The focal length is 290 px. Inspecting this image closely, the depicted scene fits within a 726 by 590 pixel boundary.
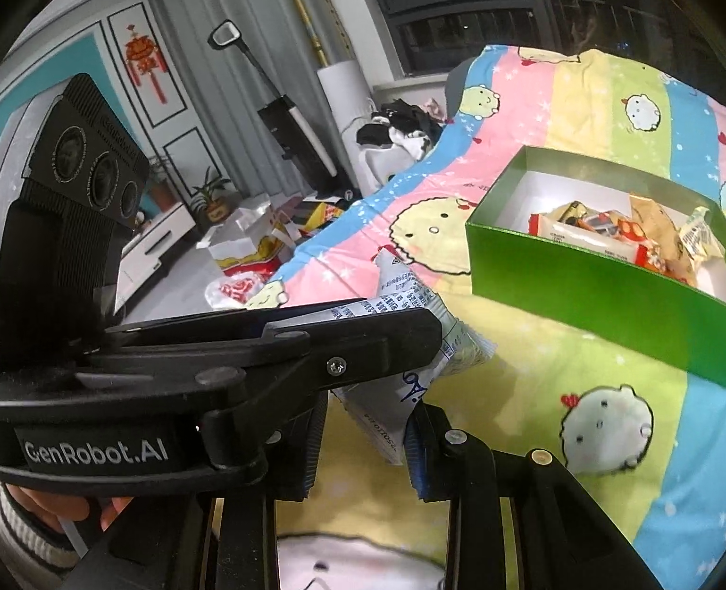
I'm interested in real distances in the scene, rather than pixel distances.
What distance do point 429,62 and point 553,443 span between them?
1387 millimetres

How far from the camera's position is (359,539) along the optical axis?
4.72 inches

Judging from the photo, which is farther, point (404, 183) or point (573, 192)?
point (404, 183)

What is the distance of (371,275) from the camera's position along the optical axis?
27.5 centimetres

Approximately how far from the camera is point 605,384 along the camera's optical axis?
140mm

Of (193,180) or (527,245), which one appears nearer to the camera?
(527,245)

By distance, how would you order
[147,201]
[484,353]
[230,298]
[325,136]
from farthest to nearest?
[147,201] → [325,136] → [230,298] → [484,353]

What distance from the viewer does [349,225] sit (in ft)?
1.151

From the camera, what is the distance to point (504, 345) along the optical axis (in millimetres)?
193

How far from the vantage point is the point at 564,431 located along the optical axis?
13.3cm

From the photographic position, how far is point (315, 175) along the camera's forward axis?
1.256m

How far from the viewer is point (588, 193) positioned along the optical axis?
0.824 feet

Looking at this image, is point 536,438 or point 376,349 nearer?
point 376,349

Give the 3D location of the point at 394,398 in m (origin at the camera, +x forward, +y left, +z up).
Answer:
(0.093, -0.011, -0.035)

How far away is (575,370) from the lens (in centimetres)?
15.8

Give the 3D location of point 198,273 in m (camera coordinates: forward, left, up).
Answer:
(1.505, 0.960, 0.134)

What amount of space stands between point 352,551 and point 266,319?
0.447 feet

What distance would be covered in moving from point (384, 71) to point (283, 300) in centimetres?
119.7

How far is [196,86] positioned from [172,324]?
2.286 m

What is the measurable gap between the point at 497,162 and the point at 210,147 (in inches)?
86.10

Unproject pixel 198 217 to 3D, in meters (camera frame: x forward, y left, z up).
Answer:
(1.818, 1.184, 0.573)

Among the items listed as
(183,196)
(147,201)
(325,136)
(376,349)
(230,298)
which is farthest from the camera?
(183,196)
